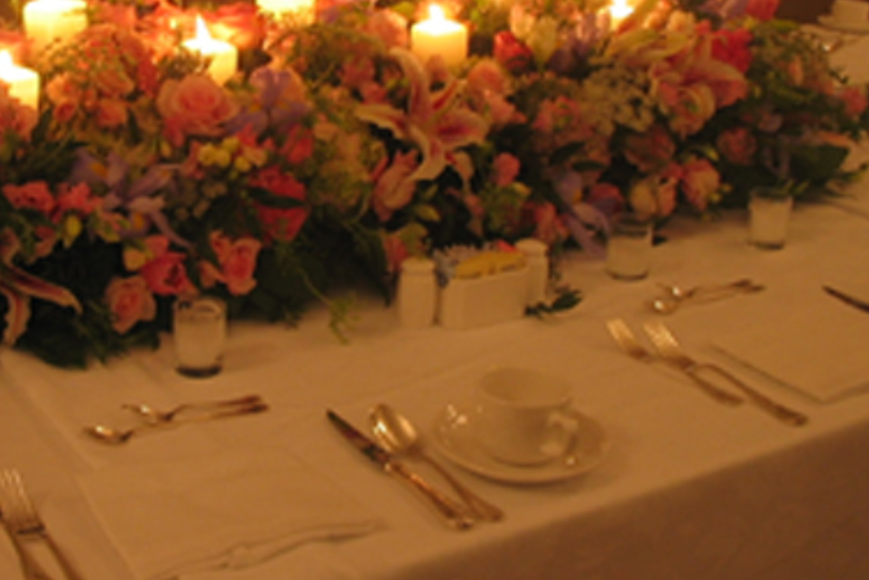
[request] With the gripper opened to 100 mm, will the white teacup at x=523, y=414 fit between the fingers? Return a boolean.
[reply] true
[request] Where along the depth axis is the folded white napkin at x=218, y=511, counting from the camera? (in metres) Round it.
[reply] 1.52 m
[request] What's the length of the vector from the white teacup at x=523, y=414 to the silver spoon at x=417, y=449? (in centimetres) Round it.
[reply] 11 cm
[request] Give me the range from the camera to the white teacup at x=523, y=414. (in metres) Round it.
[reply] 1.58 m
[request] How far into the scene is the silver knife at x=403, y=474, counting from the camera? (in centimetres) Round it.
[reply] 160 cm
